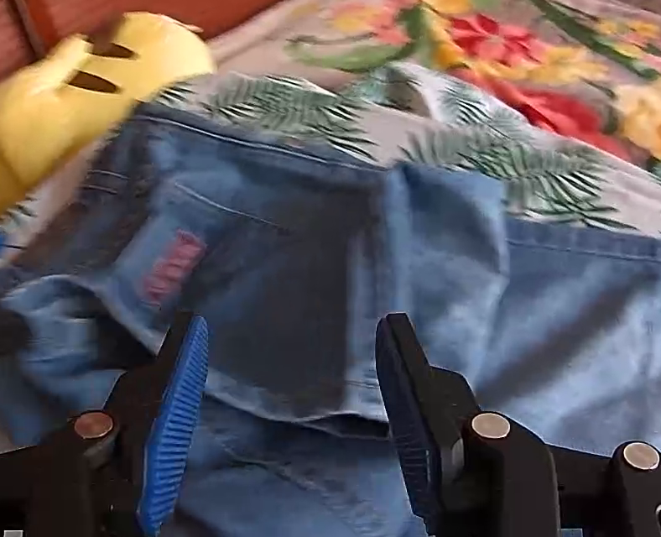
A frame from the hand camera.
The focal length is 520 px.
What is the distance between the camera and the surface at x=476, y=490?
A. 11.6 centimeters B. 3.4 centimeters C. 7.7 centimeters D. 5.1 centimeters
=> C.
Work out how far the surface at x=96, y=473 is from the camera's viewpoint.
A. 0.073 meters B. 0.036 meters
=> A.
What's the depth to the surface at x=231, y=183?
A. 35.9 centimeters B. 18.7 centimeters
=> A.
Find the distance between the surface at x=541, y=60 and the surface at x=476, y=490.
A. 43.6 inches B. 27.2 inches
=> A.
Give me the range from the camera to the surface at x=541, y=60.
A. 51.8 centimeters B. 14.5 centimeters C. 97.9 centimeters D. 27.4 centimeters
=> C.
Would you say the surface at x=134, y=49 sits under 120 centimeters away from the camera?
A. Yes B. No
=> A.
